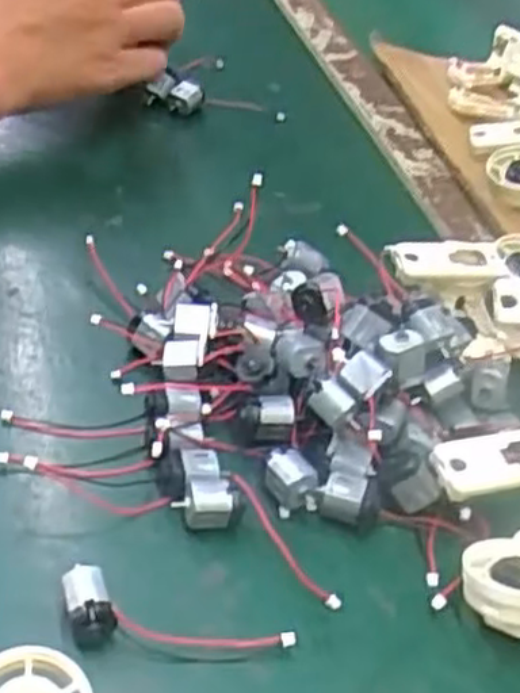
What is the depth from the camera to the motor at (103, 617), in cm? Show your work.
Edge pixels: (70, 633), (296, 633)
Real span across the view ≈ 8.3 cm
Span in the image = 296 − 70 = 226 px
Focal length ≈ 930 px
Depth = focal length × real span ÷ span in the image = 930 × 8.3 ÷ 226 = 34.2 cm
